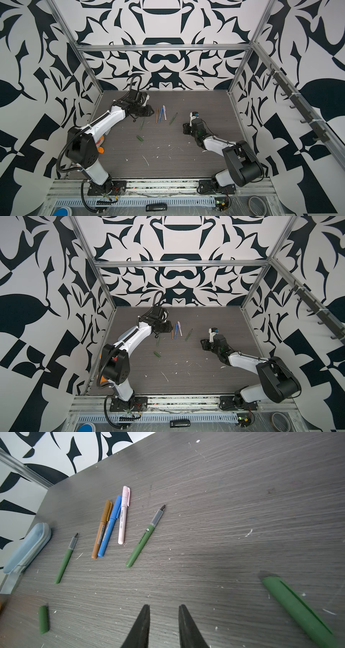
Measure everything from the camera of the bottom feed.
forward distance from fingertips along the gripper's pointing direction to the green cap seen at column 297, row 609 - 0.8 centimeters
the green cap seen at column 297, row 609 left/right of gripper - right
